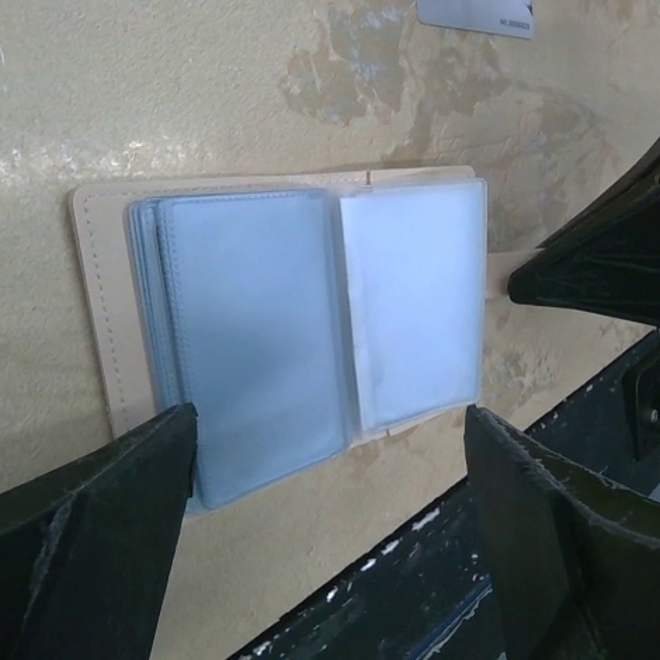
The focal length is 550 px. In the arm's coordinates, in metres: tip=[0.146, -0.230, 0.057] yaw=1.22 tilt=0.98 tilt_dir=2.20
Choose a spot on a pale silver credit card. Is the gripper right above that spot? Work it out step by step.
Pale silver credit card: pixel (500, 10)
Going straight down, the gripper lands at: (259, 395)
Offset right in the image ~ 0.133 m
Offset up in the image ~ 0.163 m
Image right, in the arm's axes = (cos(yaw), sin(yaw)) = (cos(1.22), sin(1.22)) = (0.344, 0.939)
Image up, in the arm's axes = (-sin(yaw), cos(yaw)) = (-0.939, 0.344)
Move = offset right * image right + offset up * image up = 0.133 * (0.344, 0.939) + 0.163 * (-0.939, 0.344) = (-0.107, 0.181) m
Target = tip + move = (0.146, -0.230) + (-0.107, 0.181) = (0.039, -0.049) m
Distance to move = sqrt((-0.107)**2 + 0.181**2) = 0.210 m
Lined up (within 0.02 m)? 0.210 >= 0.02, so no
